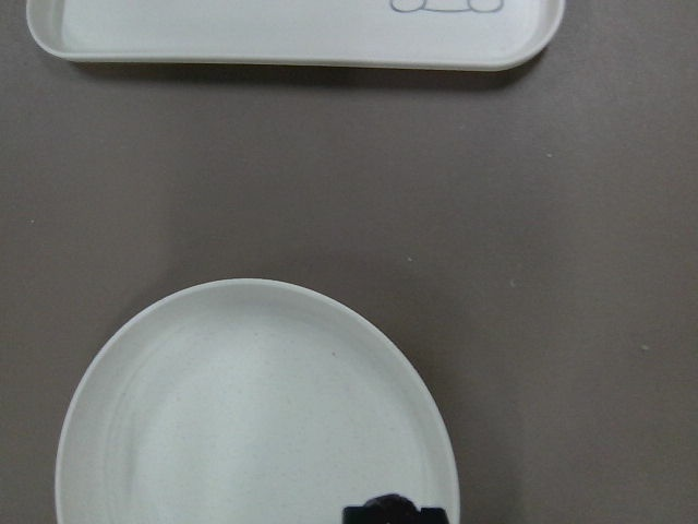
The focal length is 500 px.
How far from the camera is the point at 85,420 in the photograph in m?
0.257

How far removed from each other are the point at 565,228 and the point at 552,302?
3.8 cm

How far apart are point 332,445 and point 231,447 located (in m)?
0.053

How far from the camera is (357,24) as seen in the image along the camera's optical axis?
278 mm

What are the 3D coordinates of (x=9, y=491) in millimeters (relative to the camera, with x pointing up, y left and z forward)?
(-132, 194, 285)

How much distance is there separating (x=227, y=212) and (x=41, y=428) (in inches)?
6.40

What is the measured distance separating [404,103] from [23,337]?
25.6 centimetres

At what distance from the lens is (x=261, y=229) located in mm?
277

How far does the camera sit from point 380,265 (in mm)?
265

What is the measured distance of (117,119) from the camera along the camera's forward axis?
0.297 meters

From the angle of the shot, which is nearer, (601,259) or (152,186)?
(601,259)

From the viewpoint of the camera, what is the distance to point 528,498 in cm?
24.3

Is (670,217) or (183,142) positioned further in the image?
(183,142)

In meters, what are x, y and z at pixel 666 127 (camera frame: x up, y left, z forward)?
(0.066, -0.157, 0.249)

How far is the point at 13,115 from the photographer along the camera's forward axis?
309 mm

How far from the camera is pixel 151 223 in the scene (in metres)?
0.288

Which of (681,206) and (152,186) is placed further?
(152,186)

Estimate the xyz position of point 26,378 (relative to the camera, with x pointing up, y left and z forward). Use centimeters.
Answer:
(-6.8, 18.7, 29.0)

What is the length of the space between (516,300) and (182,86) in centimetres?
22.1

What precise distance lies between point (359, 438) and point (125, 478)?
0.125 meters

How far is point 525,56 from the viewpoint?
0.252m
